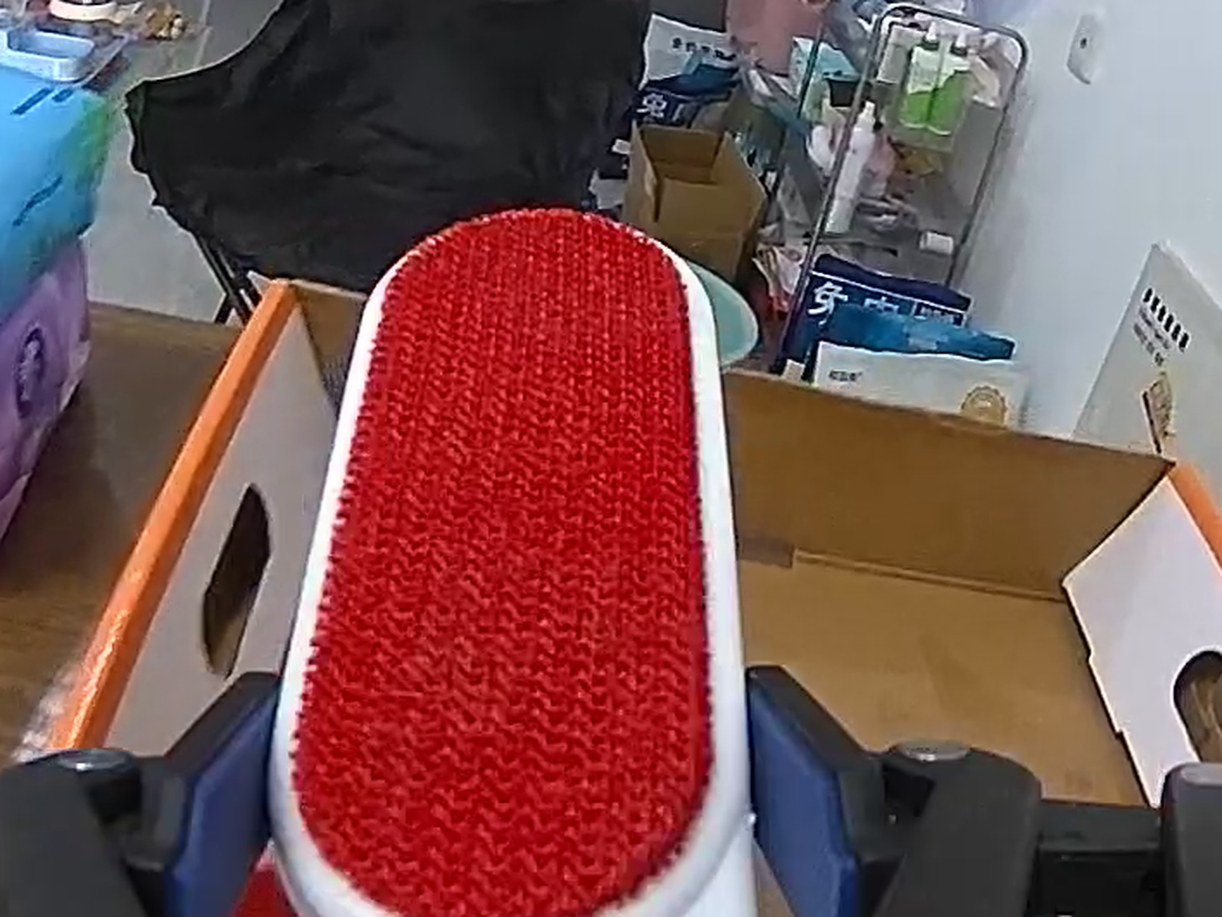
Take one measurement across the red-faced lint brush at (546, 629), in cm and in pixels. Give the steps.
Real size ≈ 4.9 cm
Opposite edges: (293, 635), (740, 625)
Size in the image = √((740 - 293)² + (635 - 625)²) = 447 px
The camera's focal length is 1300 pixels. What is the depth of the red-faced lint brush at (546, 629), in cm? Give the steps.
Depth = focal length · real size / size in the image = 1300 · 4.9 / 447 = 14.3 cm
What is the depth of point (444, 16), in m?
1.62
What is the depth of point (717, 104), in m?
2.61
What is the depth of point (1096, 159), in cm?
158.4
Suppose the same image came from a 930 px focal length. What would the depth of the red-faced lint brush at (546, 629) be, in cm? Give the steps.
Depth = focal length · real size / size in the image = 930 · 4.9 / 447 = 10.2 cm
